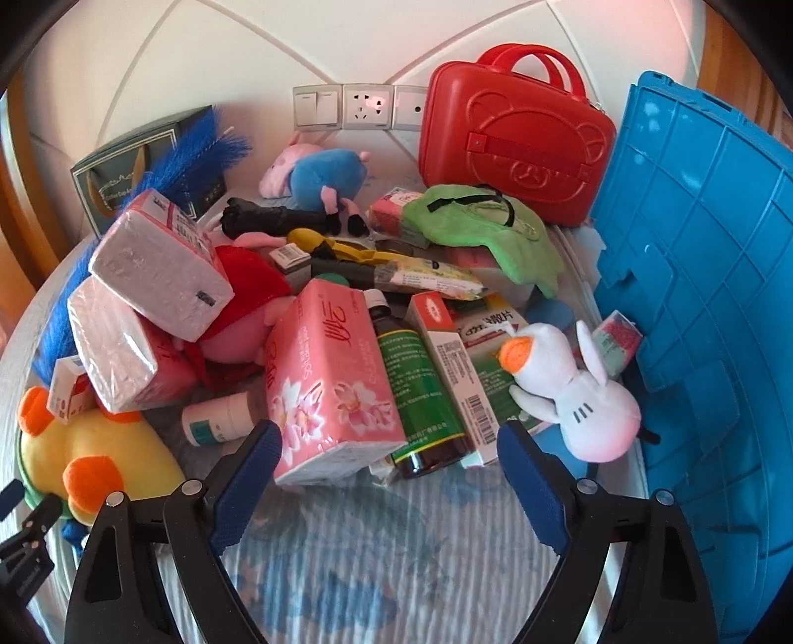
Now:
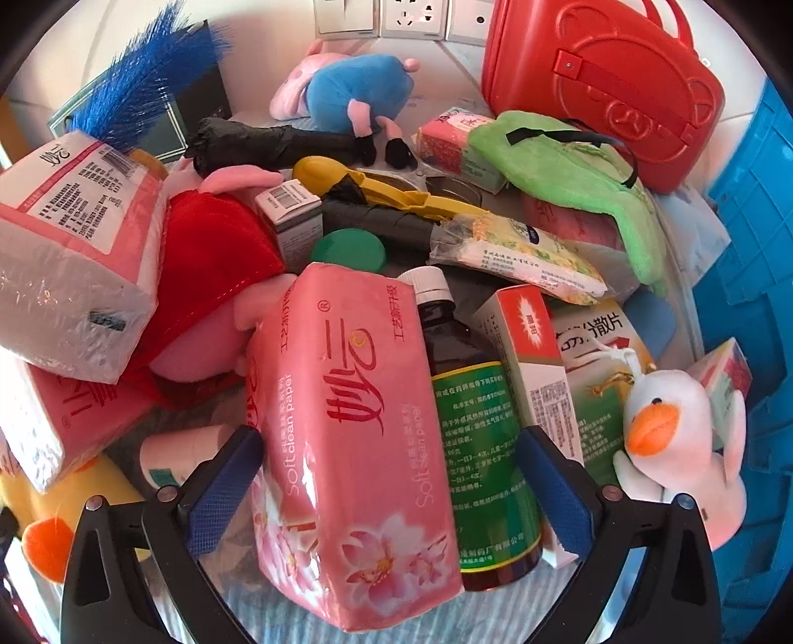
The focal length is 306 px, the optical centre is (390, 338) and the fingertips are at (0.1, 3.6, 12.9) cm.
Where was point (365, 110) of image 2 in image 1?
[332, 194]
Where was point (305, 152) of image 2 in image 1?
[295, 225]
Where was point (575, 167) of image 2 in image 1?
[471, 220]
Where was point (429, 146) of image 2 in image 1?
[377, 219]
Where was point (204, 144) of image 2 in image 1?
[234, 216]
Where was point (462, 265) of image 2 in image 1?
[391, 284]
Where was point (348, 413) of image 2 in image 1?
[334, 336]
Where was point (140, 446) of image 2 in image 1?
[182, 411]
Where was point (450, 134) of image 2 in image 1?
[391, 209]
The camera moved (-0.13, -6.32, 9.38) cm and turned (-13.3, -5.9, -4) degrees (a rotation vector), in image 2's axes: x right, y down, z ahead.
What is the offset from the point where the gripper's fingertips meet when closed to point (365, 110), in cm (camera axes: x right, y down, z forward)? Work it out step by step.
Same point in image 1: (332, 194)
Lens distortion: too large to triangulate
Estimated depth ≈ 21.6 cm
Right of the camera ≈ -2.3 cm
Down from the camera ≈ -20.3 cm
From the fingertips = (right, down, depth) - fingertips = (-2.3, -20.3, 21.6) - (0.1, 3.6, 12.9) = (-2.4, -23.9, 8.7) cm
Between the fingers? no
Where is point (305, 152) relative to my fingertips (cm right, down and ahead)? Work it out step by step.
Same point in image 1: (295, 225)
Lens distortion: too large to triangulate
Estimated depth ≈ 19.5 cm
Right of the camera ≈ -6.5 cm
Down from the camera ≈ -14.2 cm
From the fingertips = (right, down, depth) - fingertips = (-6.5, -14.2, 19.5) - (0.1, 3.6, 12.9) = (-6.6, -17.8, 6.6) cm
Between the fingers? no
